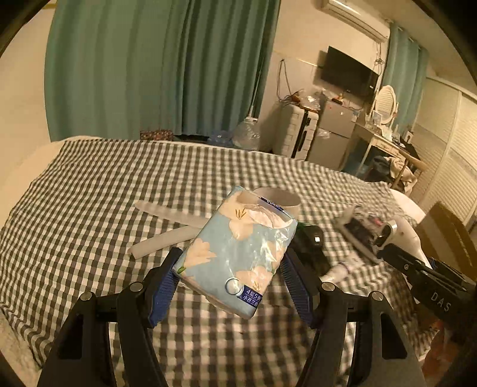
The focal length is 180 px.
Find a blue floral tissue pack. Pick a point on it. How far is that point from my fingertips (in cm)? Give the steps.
Where the fingertips would meet: at (231, 251), depth ≈ 13.1 cm
Blue floral tissue pack: at (234, 257), depth ≈ 9.6 cm
Forward = object depth - fingertip depth = 9.6 - 13.1 = -3.5 cm
Right of the fingertips ≈ 0.2 cm
Down from the fingertips ≈ -0.6 cm
Total distance = sqrt(forward^2 + right^2 + down^2) = sqrt((-3.5)^2 + 0.2^2 + (-0.6)^2) = 3.6 cm
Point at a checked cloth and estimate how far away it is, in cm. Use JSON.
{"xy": [241, 351], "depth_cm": 15.1}
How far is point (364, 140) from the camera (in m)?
1.54
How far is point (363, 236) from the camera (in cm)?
27.1
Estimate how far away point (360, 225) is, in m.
0.28
